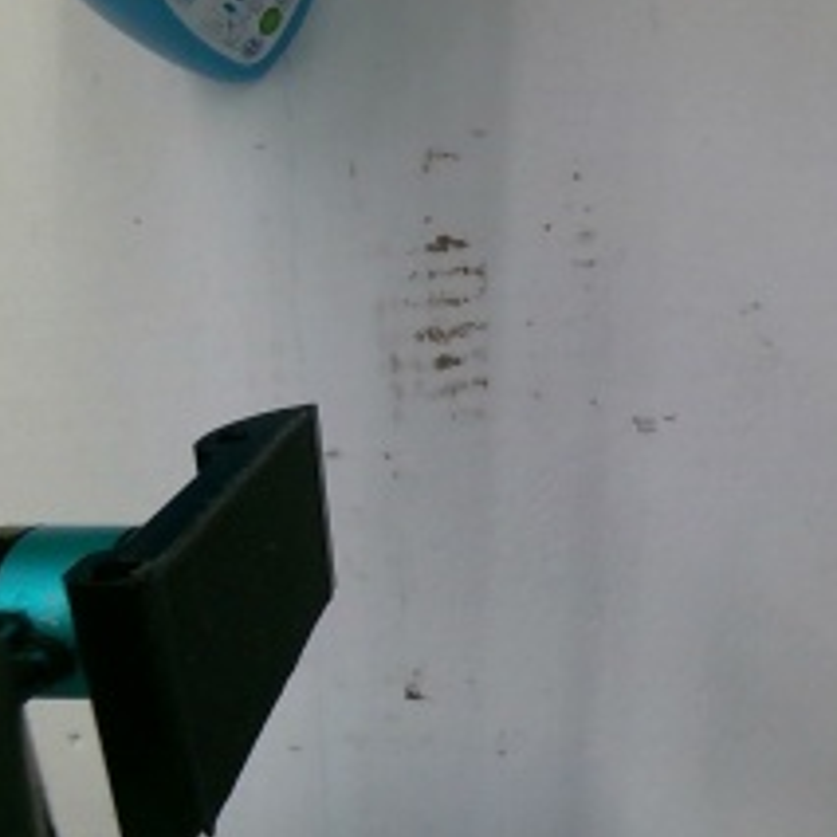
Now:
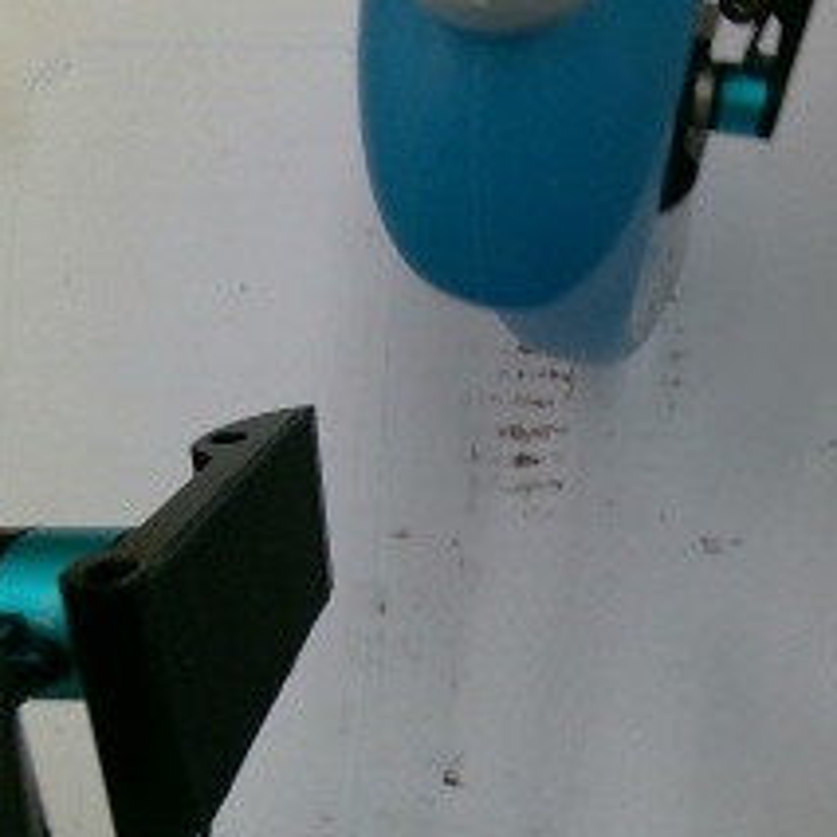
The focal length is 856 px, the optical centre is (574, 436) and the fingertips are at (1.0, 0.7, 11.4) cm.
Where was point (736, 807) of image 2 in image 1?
[699, 685]
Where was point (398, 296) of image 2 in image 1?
[297, 209]
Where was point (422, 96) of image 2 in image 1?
out of view
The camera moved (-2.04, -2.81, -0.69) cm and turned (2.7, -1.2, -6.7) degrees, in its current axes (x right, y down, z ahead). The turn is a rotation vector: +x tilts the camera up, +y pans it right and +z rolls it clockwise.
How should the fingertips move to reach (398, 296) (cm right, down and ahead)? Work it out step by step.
Match in image 1: (297, 209)
Lens distortion: small
Without the rotation = (297, 209) rotated by (-2.7, 1.2, 6.7) degrees = (345, 224)
Shift in y = 224 - 296 = -72 px
Pixels from centre = 224 - 436 = -212 px
Depth = (focal length × move down - pixels from centre × move ahead) / shift = (856 × (-2.81) - (-212) × (-0.69)) / (-72) = (-2405.36 - 146.28) / (-72) = -2551.64 / (-72) = 35.4 cm
Right of the camera = (x - centre x) × depth / focal length = (398 - 574) × 35.4 / 856 = -7.3 cm
Down from the camera = (y - centre y) × depth / focal length = (296 - 436) × 35.4 / 856 = -5.8 cm
Offset = (right, down, depth) - fingertips = (-7.3, -5.8, 35.4) - (1.0, 0.7, 11.4) = (-8.3, -6.5, 24.0) cm
Between the fingers? no
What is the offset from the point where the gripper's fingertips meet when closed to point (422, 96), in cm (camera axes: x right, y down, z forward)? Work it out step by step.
Match in image 1: out of view, so can't triangulate
Estimated depth ≈ 12.2 cm
Right of the camera = (x - centre x) × depth / focal length = (422 - 574) × 12.2 / 856 = -2.2 cm
Down from the camera = (y - centre y) × depth / focal length = (96 - 436) × 12.2 / 856 = -4.8 cm
Offset = (right, down, depth) - fingertips = (-2.2, -4.8, 12.2) - (1.0, 0.7, 11.4) = (-3.2, -5.5, 0.8) cm
Between the fingers? no
